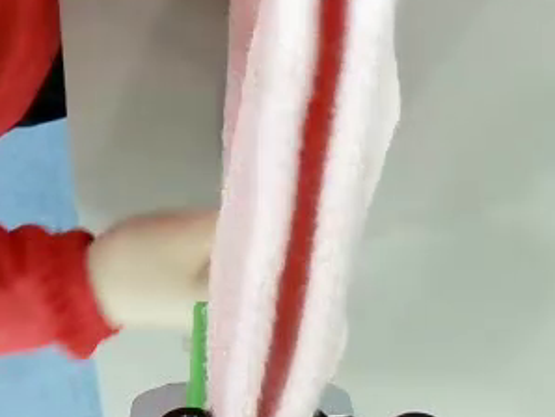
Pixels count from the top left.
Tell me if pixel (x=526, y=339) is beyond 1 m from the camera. nope
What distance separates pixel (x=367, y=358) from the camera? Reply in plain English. Close to 0.558 m.
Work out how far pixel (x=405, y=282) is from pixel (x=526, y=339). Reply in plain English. I get 0.113 m.
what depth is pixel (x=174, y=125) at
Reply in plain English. Maybe 0.531 m.
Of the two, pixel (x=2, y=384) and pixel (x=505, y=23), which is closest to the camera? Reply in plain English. Pixel (x=505, y=23).
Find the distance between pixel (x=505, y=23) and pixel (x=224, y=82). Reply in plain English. approx 0.215 m
